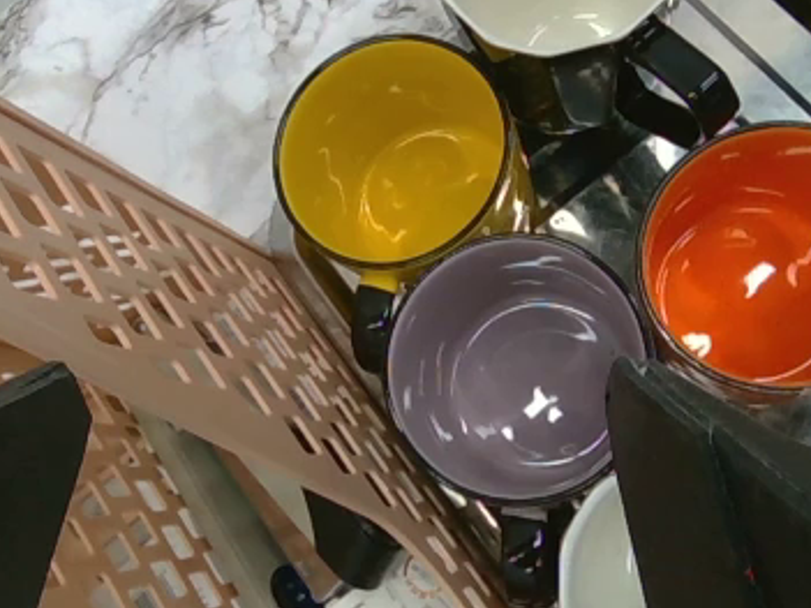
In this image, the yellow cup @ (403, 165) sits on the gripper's right.
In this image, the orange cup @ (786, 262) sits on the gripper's right.
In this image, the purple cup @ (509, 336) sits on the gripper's right.
